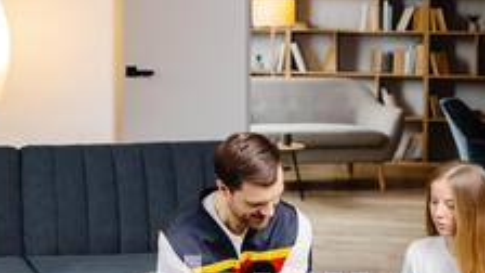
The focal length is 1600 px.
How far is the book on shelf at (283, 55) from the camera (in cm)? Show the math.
Opposite edges: (283, 40), (282, 74)
Actual span ≈ 23.5 cm
Span in the image = √((283 - 282)² + (74 - 40)²) = 34 px
Depth = focal length × actual span / span in the image = 1600 × 23.5 / 34 = 1105.9 cm
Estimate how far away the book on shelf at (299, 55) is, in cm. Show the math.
Opposite edges: (292, 41), (303, 73)
Actual span ≈ 23.4 cm
Span in the image = √((303 - 292)² + (73 - 41)²) = 34 px
Depth = focal length × actual span / span in the image = 1600 × 23.4 / 34 = 1101.2 cm
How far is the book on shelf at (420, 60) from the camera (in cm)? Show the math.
Opposite edges: (421, 44), (421, 76)
Actual span ≈ 22.5 cm
Span in the image = 76 - 44 = 32 px
Depth = focal length × actual span / span in the image = 1600 × 22.5 / 32 = 1125.0 cm
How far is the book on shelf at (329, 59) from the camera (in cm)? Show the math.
Opposite edges: (331, 43), (329, 73)
Actual span ≈ 21.4 cm
Span in the image = √((331 - 329)² + (73 - 43)²) = 30 px
Depth = focal length × actual span / span in the image = 1600 × 21.4 / 30 = 1141.3 cm
